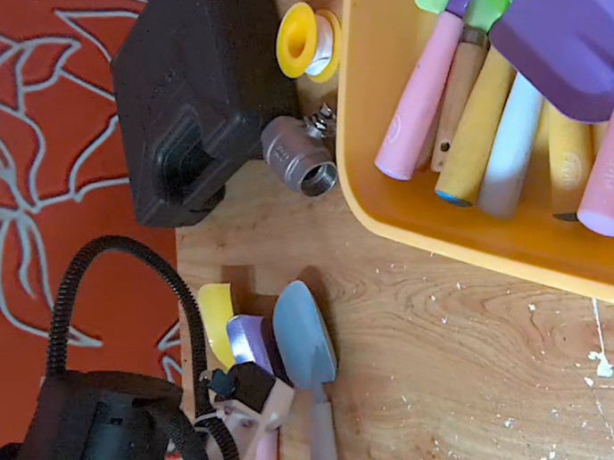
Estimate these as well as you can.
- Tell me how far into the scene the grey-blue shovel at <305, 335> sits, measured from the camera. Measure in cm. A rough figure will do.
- Somewhere near 55 cm.
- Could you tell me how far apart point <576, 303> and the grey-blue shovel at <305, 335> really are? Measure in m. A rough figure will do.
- Close to 0.27 m.
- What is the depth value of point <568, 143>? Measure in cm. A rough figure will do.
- The depth is 31 cm.
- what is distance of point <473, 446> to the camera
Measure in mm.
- Around 404 mm.
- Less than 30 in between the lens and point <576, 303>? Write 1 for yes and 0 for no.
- 1
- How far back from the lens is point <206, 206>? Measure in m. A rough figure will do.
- Estimated at 0.68 m.
